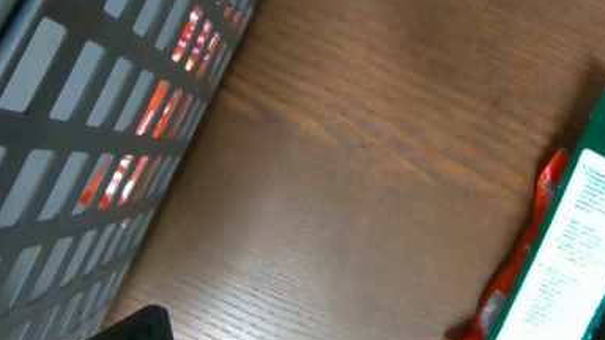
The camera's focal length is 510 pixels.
Which horizontal direction must the grey lattice basket located at 22,167 itself travel to be centred in the picture? right
Would the fingertips overshoot the level of the grey lattice basket located at 22,167 were the gripper moved 43 mm forward along its axis? no
